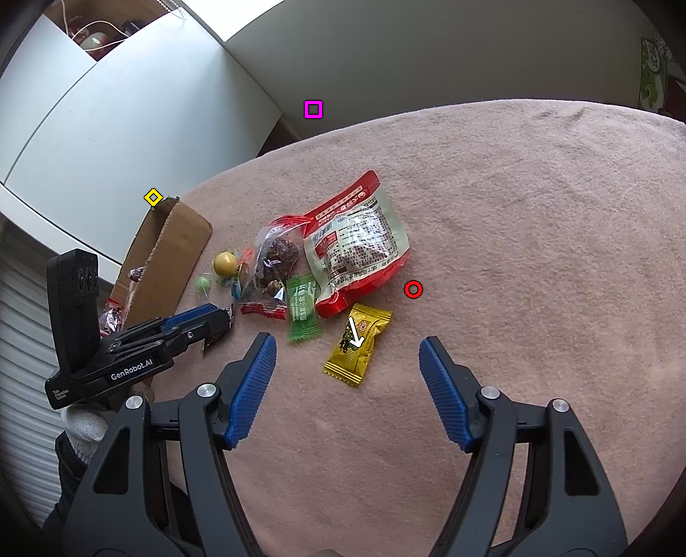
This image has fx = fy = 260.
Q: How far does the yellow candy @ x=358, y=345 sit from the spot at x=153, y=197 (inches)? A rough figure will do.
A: 20 inches.
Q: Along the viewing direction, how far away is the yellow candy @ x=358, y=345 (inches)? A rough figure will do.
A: 6 inches.
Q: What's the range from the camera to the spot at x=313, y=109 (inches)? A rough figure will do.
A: 27 inches.
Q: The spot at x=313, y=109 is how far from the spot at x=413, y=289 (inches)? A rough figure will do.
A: 29 inches.
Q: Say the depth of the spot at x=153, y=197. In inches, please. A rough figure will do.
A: 17 inches.
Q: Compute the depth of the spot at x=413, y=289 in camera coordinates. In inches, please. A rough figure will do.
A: 6 inches.
